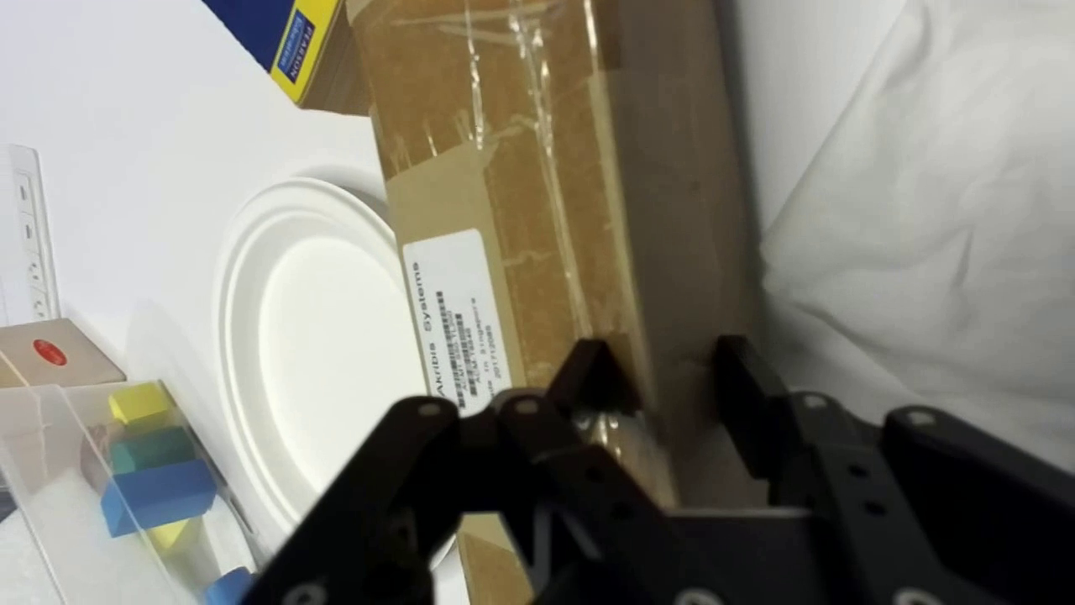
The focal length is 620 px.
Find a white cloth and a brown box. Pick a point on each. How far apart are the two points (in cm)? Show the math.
White cloth: at (920, 240), depth: about 16.6 cm
Brown box: at (550, 102), depth: about 15.2 cm
Offset in the image plane: about 10.5 cm
Depth offset = 16.6 - 15.2 = 1.4 cm
Total distance = sqrt(offset in the image plane^2 + depth offset^2) = sqrt(10.5^2 + 1.4^2) = 10.6 cm
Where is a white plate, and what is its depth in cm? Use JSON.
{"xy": [315, 333], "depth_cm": 34.8}
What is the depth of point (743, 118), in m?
0.191
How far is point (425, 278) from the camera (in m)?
0.205
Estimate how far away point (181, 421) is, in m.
0.476
